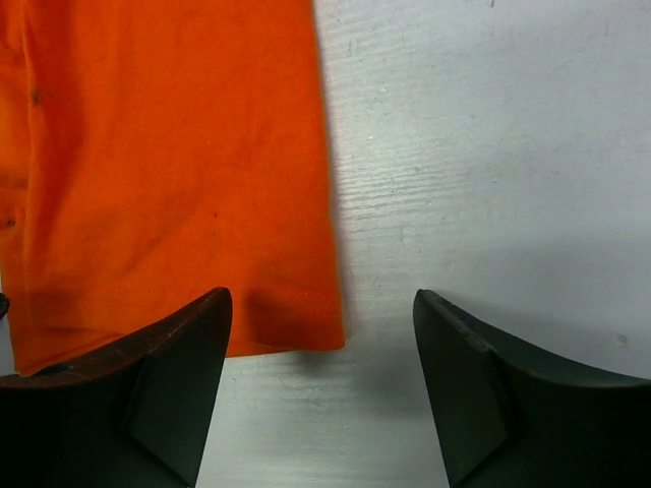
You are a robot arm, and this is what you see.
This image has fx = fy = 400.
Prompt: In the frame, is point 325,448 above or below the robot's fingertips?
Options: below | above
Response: below

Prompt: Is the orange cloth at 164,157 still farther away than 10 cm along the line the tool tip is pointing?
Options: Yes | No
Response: No

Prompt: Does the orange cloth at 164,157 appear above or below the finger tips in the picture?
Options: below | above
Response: above

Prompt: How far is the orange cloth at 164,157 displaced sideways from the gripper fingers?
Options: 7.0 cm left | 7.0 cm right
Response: 7.0 cm left

